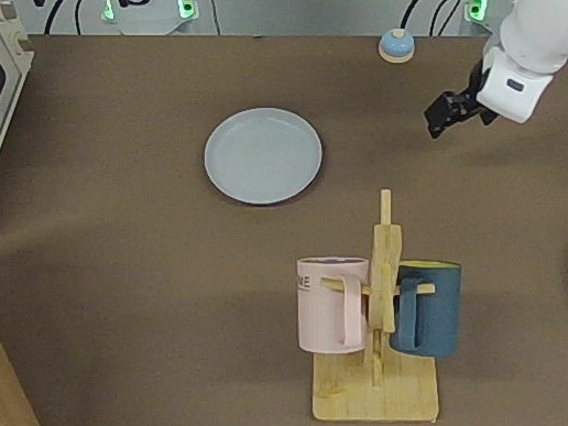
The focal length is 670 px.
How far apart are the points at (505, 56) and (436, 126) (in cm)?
15.7
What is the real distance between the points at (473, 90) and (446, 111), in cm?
4.5
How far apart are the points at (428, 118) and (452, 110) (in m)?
0.047
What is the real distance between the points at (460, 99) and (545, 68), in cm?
13.6
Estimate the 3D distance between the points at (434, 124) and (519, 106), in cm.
15.0
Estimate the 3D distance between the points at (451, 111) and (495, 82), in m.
0.103
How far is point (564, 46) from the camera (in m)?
0.746
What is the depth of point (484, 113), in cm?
100.7
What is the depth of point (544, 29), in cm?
73.7
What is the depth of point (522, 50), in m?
0.779
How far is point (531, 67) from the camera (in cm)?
78.8
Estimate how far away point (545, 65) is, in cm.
78.3
